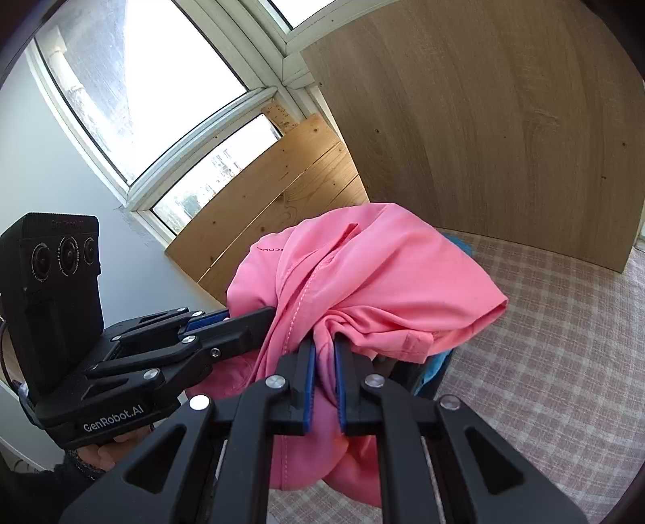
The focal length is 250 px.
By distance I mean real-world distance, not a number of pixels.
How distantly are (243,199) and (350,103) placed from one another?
280mm

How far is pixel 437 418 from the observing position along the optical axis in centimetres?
6.1

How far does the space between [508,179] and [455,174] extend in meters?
0.099

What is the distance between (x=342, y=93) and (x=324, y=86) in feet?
0.143

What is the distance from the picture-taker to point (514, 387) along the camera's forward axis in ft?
0.671

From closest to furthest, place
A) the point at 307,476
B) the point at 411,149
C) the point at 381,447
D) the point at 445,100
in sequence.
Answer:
1. the point at 381,447
2. the point at 307,476
3. the point at 445,100
4. the point at 411,149

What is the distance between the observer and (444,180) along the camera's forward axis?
15.57 inches

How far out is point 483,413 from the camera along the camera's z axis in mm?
208

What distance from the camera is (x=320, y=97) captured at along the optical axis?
0.505 meters

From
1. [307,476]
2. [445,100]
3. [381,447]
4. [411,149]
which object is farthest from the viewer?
[411,149]

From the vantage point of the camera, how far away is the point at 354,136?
452 millimetres

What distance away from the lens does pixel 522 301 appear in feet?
0.877

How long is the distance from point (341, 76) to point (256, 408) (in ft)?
1.603

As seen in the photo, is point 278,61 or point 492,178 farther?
point 278,61

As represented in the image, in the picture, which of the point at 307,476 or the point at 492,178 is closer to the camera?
the point at 307,476

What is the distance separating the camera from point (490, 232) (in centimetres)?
39.0

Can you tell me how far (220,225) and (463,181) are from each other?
1.484 ft

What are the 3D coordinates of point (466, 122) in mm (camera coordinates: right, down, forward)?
(220, -216, 290)

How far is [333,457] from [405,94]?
0.451m

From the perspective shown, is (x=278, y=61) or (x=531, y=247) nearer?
(x=531, y=247)

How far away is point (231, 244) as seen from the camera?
1.493 feet

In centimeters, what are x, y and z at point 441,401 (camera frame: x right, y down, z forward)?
(3.9, 4.6, 6.6)

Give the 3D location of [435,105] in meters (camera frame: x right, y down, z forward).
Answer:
(0.177, -0.247, 0.303)
